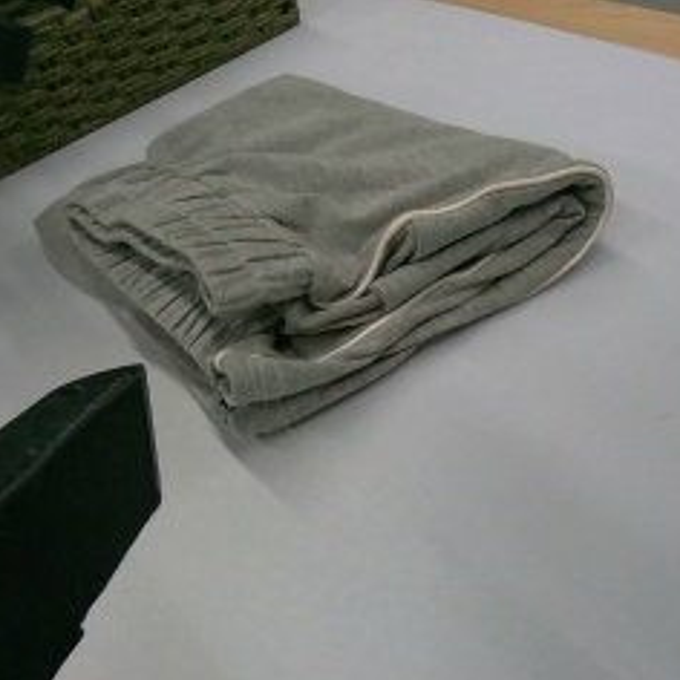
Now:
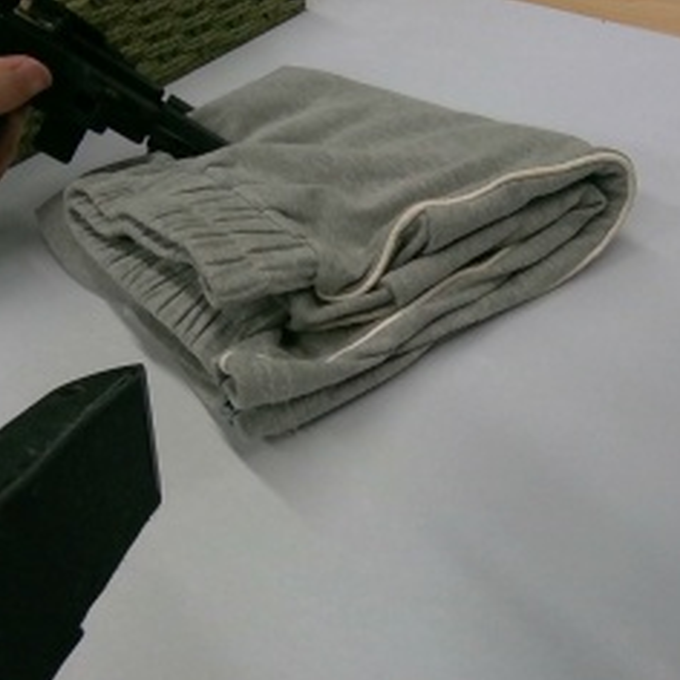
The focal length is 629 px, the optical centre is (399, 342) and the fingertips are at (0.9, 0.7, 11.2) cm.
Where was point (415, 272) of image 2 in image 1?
[403, 278]
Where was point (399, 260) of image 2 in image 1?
[387, 267]
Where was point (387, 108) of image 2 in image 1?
[377, 119]
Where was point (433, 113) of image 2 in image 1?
[421, 126]
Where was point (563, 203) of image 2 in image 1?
[543, 213]
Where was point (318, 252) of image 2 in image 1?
[313, 261]
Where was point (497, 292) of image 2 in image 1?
[480, 297]
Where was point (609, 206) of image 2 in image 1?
[587, 216]
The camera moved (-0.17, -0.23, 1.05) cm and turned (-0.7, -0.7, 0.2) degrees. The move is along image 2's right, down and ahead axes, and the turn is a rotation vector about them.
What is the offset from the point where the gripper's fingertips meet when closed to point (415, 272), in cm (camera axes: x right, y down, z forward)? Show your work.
In image 1: (403, 278)
Lens distortion: small
Corrected for the turn = (403, 278) rotated by (0.7, 0.7, -0.2) degrees = (410, 270)
Disparity in x = 410 − 415 = -5 px, too small to triangulate
Depth ≈ 23.1 cm
Right of the camera = (x − centre x) × depth / focal length = (415 − 399) × 23.1 / 629 = 0.6 cm
Down from the camera = (y − centre y) × depth / focal length = (272 − 342) × 23.1 / 629 = -2.6 cm
Offset = (right, down, depth) − fingertips = (0.6, -2.6, 23.1) − (0.9, 0.7, 11.2) = (-0.3, -3.3, 11.9) cm
Would closing now pinch that exact spot? no
